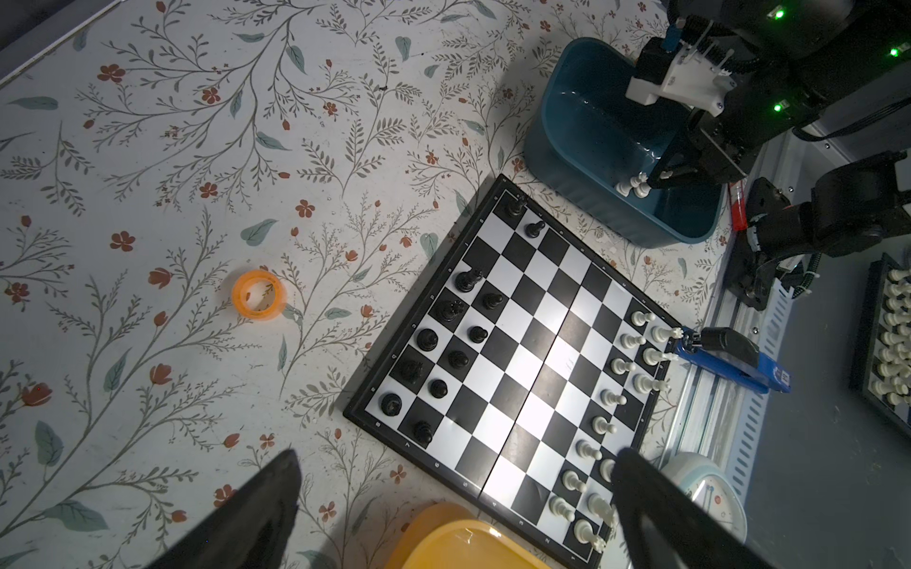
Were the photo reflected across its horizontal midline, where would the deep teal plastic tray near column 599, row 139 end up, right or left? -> Right.
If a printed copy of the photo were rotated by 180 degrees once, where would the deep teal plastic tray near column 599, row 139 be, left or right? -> Left.
